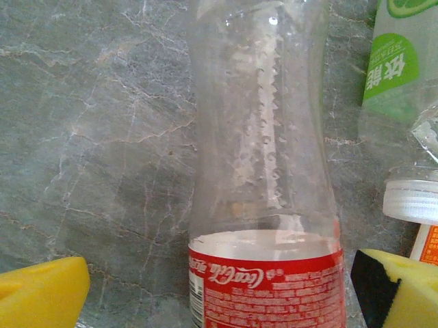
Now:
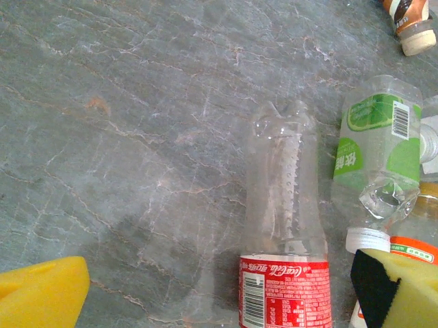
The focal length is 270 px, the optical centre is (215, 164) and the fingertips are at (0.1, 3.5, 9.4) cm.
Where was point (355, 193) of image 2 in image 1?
[400, 124]
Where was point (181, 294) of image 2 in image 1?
[124, 298]
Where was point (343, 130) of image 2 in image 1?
[379, 23]
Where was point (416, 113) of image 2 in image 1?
out of view
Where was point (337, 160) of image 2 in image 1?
[369, 74]
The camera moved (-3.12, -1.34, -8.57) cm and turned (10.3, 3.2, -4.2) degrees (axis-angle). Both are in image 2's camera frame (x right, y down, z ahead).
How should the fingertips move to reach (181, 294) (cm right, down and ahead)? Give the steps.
Match in image 1: (124, 298)
Lens distortion: small
With the camera's turn undone = (124, 298) rotated by (-10.3, -3.2, 4.2) degrees = (82, 360)
Shift in x = 82 − 181 = -99 px
Pixels from centre = 82 − 215 = -133 px
Depth = (focal length × move right − pixels from centre × move ahead) / shift = (270 × (-3.12) − (-133) × (-8.57)) / (-99) = (-842.4 − 1139.81) / (-99) = -1982.21 / (-99) = 20.0 cm
Right of the camera = (x − centre x) × depth / focal length = (181 − 215) × 20.0 / 270 = -2.5 cm
Down from the camera = (y − centre y) × depth / focal length = (294 − 164) × 20.0 / 270 = 9.6 cm
From the fingertips = (right, down, depth) − fingertips = (-2.5, 9.6, 20.0) − (0.1, 3.5, 9.4) = (-2.6, 6.1, 10.6) cm
Between the fingers? no
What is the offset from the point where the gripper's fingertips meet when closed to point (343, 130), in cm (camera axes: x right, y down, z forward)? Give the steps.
Match in image 1: (379, 23)
Lens distortion: small
With the camera's turn undone = (379, 23) rotated by (-10.3, -3.2, 4.2) degrees = (356, 94)
Shift in y = 94 − 130 = -36 px
Pixels from centre = 94 − 164 = -70 px
Depth = (focal length × move down − pixels from centre × move ahead) / shift = (270 × (-1.34) − (-70) × (-8.57)) / (-36) = (-361.8 − 599.9) / (-36) = -961.7 / (-36) = 26.7 cm
Right of the camera = (x − centre x) × depth / focal length = (343 − 215) × 26.7 / 270 = 12.7 cm
Down from the camera = (y − centre y) × depth / focal length = (130 − 164) × 26.7 / 270 = -3.4 cm
From the fingertips = (right, down, depth) − fingertips = (12.7, -3.4, 26.7) − (0.1, 3.5, 9.4) = (12.6, -6.9, 17.3) cm
Between the fingers? no
